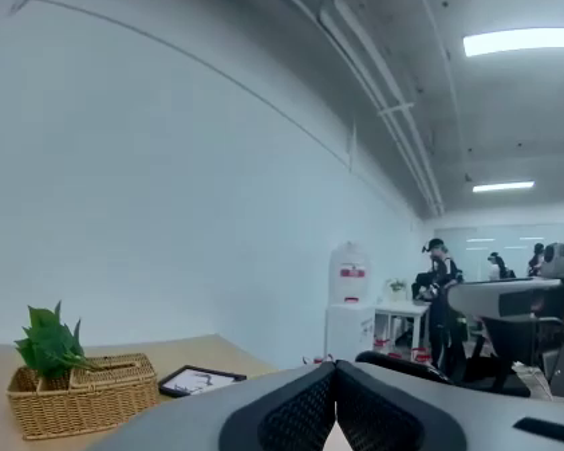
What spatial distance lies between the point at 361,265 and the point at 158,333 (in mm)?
1321

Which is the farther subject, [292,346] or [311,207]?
[311,207]

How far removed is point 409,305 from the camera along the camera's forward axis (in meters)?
1.834

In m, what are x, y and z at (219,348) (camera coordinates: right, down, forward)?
(-0.272, 0.475, 0.722)

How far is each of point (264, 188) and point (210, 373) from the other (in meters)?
0.981

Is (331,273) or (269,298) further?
(331,273)

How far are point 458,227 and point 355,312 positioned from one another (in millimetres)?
4227

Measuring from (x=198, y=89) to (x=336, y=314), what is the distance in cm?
165.6

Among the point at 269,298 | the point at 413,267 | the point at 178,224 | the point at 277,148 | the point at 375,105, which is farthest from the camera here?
the point at 413,267

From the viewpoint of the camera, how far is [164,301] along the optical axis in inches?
31.35

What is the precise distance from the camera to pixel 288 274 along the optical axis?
126.3 centimetres

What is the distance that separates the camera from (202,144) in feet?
3.280

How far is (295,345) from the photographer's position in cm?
120.5

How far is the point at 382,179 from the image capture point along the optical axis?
100.38 inches

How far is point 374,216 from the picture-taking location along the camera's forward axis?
7.293 feet

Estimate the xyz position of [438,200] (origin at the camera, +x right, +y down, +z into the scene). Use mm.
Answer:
(3018, -609, 3262)

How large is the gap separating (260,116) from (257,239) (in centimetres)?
77.5

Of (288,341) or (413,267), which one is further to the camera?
(413,267)

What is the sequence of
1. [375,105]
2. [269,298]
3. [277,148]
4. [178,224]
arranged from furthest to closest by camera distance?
[375,105]
[277,148]
[269,298]
[178,224]

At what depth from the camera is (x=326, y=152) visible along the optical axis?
1.703 meters

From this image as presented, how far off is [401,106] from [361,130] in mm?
615

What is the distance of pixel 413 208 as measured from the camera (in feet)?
11.874

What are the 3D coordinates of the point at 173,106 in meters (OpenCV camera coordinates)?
(-0.528, -0.570, 0.908)
